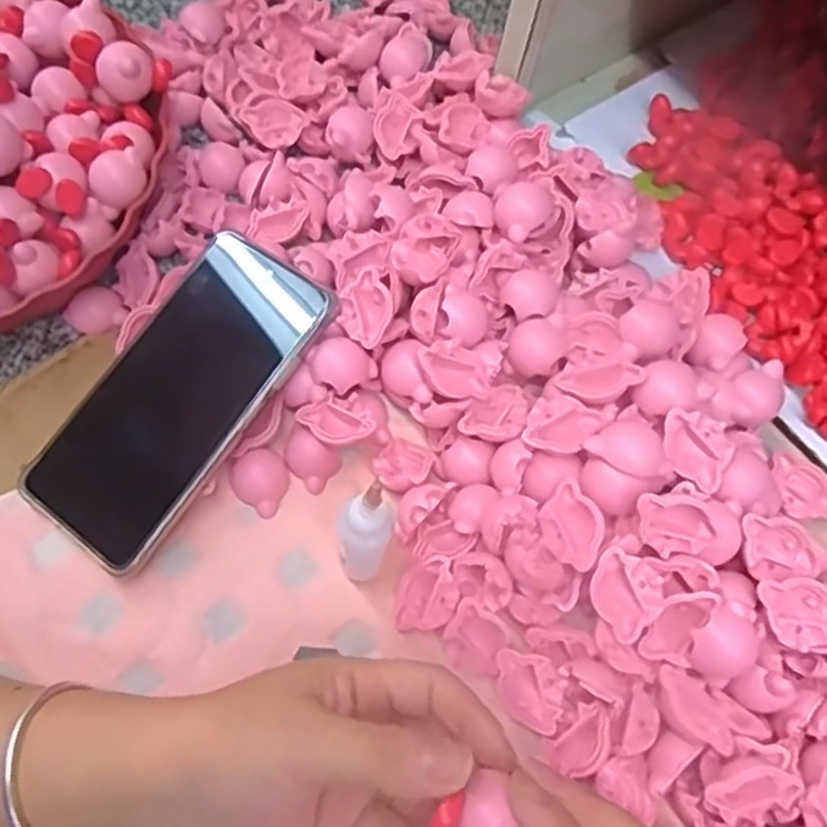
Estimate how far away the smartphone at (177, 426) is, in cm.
37.5
